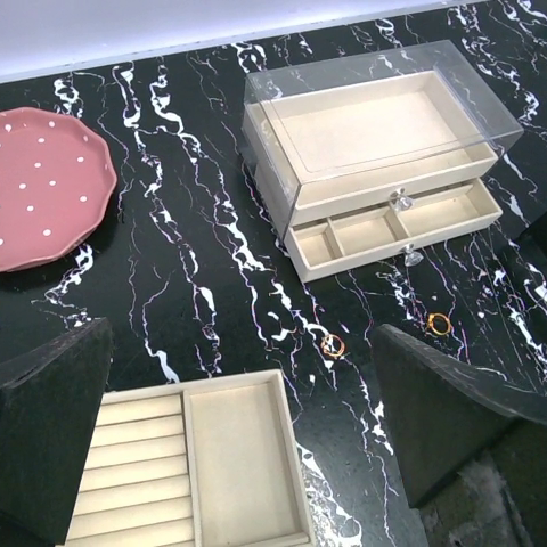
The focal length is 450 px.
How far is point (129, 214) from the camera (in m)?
0.46
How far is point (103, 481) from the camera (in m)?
0.33
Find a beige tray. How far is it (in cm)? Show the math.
Pixel: (359, 139)
Edge pixels: (262, 168), (466, 114)
Span in pixels = √((466 - 262)² + (168 - 114)²) = 211 px
Real span ≈ 20.2 cm
Depth = focal length × real span / span in pixels = 450 × 20.2 / 211 = 43.1 cm
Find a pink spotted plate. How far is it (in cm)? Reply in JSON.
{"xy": [5, 193], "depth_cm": 44.3}
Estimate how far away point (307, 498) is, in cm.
33.2
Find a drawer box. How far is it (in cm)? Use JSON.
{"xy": [344, 242], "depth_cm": 45.8}
